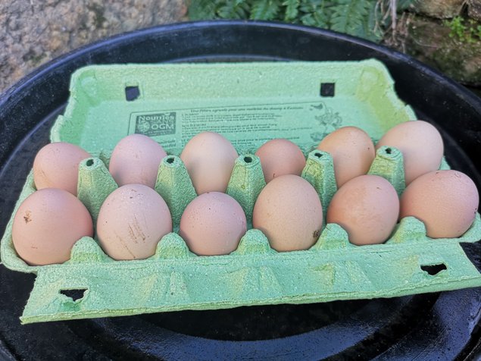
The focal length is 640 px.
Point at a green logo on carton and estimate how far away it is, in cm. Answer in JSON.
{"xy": [156, 123], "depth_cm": 49.9}
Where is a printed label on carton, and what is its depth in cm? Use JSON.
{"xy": [241, 124], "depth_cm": 49.9}
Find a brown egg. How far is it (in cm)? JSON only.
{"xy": [49, 226], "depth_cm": 37.5}
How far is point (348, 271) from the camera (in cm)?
38.0
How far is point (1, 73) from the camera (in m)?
0.57
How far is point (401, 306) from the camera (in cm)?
40.1
